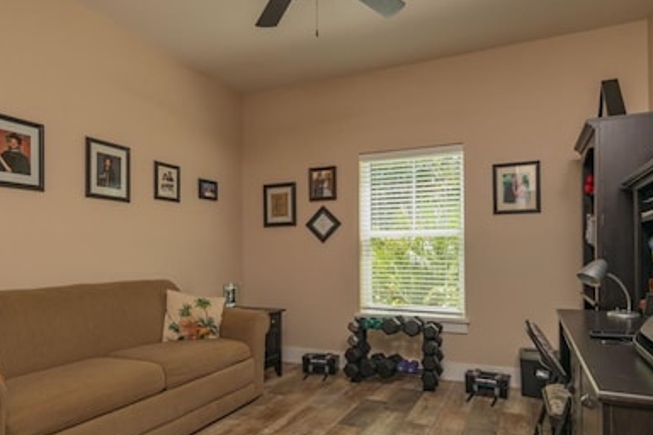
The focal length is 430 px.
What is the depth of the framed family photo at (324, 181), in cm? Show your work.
Endpoints: (323, 166), (323, 201)
Actual size: about 35.0 cm
Size in the image = 201 - 166 = 35 px
Depth = focal length * actual size / size in the image = 430 * 35.0 / 35 = 430.0 cm
